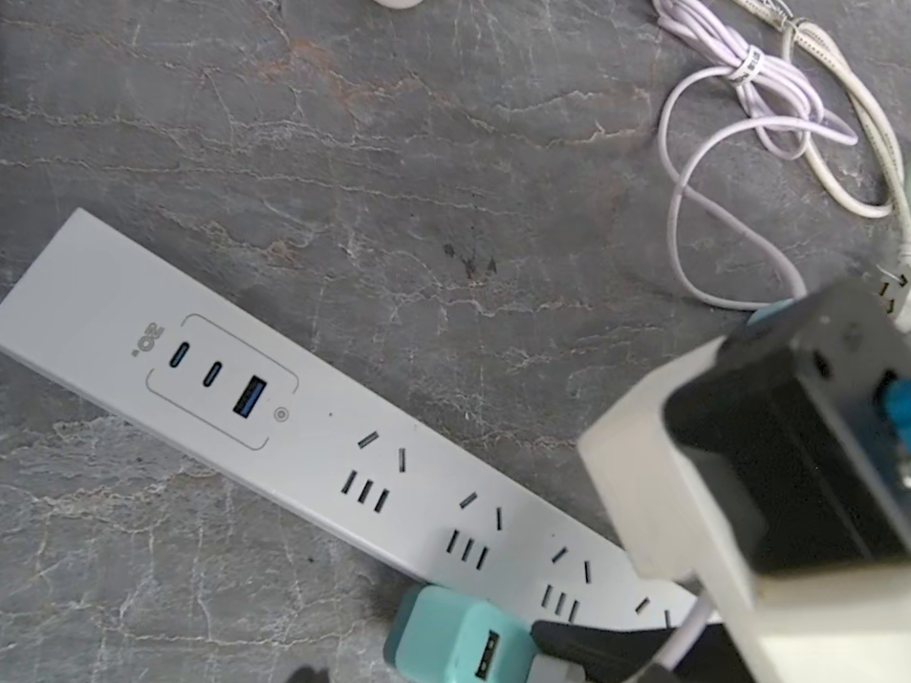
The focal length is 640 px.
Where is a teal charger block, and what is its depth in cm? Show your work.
Position in the image: (460, 646)
Edges: (394, 620), (527, 676)
Apparent span = sqrt((527 - 394)^2 + (676 - 620)^2) = 144 px
Real span: about 4.7 cm
Depth = focal length * real span / apparent span = 640 * 4.7 / 144 = 20.9 cm
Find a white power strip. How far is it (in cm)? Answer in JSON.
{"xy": [103, 316], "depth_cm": 19.0}
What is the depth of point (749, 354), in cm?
9.4
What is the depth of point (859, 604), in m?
0.090
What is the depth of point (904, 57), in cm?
47.7
